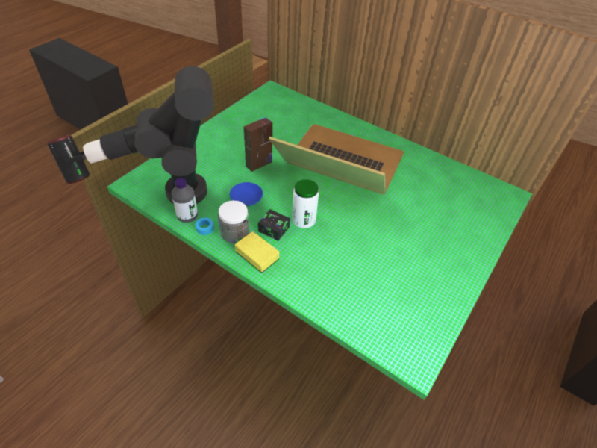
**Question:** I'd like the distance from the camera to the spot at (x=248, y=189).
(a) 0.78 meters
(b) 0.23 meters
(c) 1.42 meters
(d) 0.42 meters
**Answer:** c

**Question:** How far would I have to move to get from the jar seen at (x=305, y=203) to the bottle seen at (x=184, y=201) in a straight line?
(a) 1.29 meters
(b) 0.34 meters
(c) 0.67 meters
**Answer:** b

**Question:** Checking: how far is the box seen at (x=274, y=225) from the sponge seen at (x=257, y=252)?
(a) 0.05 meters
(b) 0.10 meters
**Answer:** b

